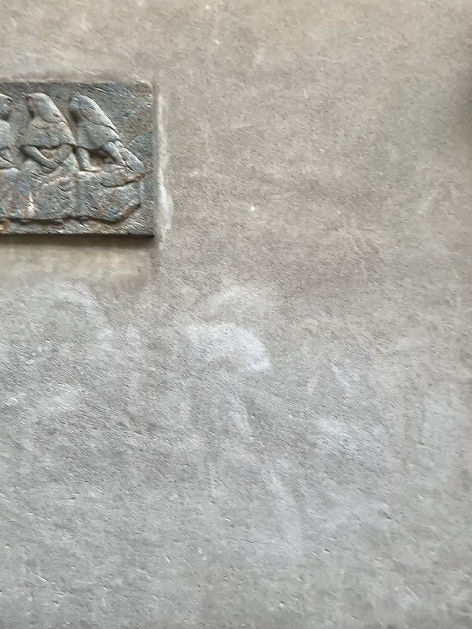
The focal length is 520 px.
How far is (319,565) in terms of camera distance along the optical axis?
198 centimetres

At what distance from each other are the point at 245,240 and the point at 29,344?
914 mm

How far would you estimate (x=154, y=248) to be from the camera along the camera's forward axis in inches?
79.3

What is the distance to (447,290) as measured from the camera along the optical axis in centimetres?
203

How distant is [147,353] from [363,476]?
96 cm

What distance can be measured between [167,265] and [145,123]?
1.84ft

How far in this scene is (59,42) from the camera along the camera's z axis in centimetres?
204

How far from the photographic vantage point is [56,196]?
77.5 inches

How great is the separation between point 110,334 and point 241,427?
613 millimetres

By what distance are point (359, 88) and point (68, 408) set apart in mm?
1686

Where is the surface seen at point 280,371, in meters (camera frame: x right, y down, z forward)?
(0.17, 0.24, 2.02)

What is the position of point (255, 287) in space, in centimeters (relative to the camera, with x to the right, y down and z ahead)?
(8, -8, 203)

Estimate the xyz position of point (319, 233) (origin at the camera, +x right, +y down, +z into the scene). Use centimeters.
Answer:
(33, -29, 205)

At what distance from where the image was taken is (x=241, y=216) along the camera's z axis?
2.04 m

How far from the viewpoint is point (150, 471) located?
198 cm

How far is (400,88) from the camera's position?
2.09 metres

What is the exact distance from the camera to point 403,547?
2000 millimetres

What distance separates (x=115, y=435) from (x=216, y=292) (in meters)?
0.66
